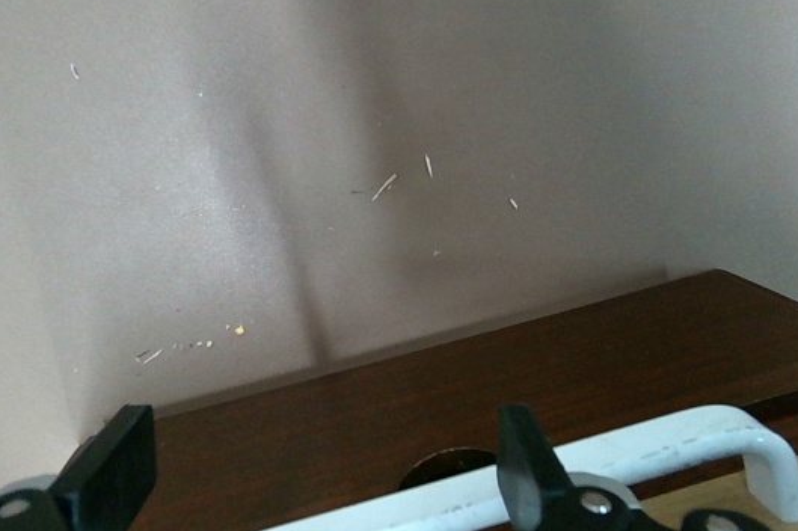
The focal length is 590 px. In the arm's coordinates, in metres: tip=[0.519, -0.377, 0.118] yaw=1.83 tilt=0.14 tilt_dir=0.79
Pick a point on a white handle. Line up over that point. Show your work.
White handle: pixel (457, 506)
Spot straight below the gripper: (324, 274)
Offset right in the picture ≈ 0.032 m
Offset up in the picture ≈ -0.009 m
Picture right, in the arm's axes = (cos(yaw), sin(yaw)) = (cos(1.83), sin(1.83)) = (-0.256, 0.967)
Picture up, in the arm's axes = (-sin(yaw), cos(yaw)) = (-0.967, -0.256)
Move = offset right · picture right + offset up · picture up = 0.032 · (-0.256, 0.967) + (-0.009) · (-0.967, -0.256) = (0.001, 0.033) m
New position = tip + move = (0.519, -0.377) + (0.001, 0.033) = (0.520, -0.344) m
Length of the move = √(0.001² + 0.033²) = 0.033 m
Lined up already (within 0.02 m)? 0.033 ≥ 0.02, so no
